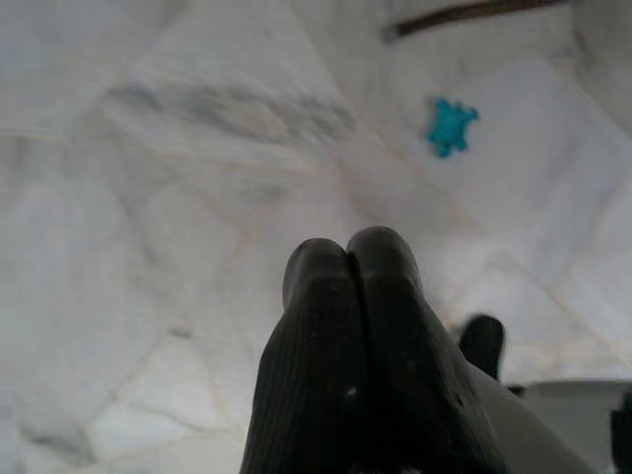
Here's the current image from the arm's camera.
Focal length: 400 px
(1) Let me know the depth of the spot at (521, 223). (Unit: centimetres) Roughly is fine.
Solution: 64 cm.
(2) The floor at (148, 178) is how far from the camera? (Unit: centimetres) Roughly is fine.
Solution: 62 cm.
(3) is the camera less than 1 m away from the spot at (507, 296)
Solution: Yes.
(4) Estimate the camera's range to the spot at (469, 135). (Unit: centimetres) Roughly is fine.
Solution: 64 cm.
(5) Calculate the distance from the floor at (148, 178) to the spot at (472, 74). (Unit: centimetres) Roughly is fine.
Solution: 55 cm.
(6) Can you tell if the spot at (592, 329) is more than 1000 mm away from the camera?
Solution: No.
